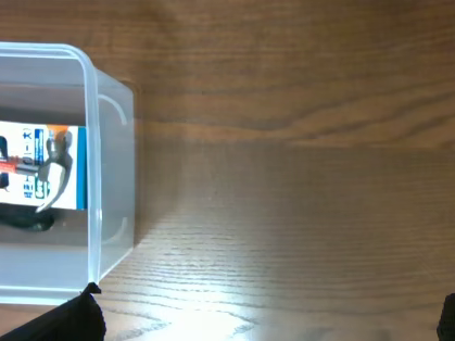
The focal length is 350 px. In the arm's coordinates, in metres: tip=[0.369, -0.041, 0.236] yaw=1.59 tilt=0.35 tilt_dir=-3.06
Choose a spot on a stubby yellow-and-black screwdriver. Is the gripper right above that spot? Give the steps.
Stubby yellow-and-black screwdriver: at (30, 222)
Going straight down, the gripper lands at: (275, 210)
Gap right in the picture ≈ -0.235 m
Gap up in the picture ≈ -0.011 m
Picture right, in the arm's axes = (cos(yaw), sin(yaw)) = (cos(1.59), sin(1.59)) = (-0.019, 1.000)
Picture up, in the arm's axes = (-sin(yaw), cos(yaw)) = (-1.000, -0.019)
Move = gap right * picture right + gap up * picture up = -0.235 * (-0.019, 1.000) + (-0.011) * (-1.000, -0.019) = (0.015, -0.235) m
New position = tip + move = (0.369, -0.041) + (0.015, -0.235) = (0.384, -0.276) m
Length of the move = sqrt(0.015^2 + (-0.235)^2) = 0.235 m
Lined up (within 0.02 m)? 0.235 >= 0.02, so no
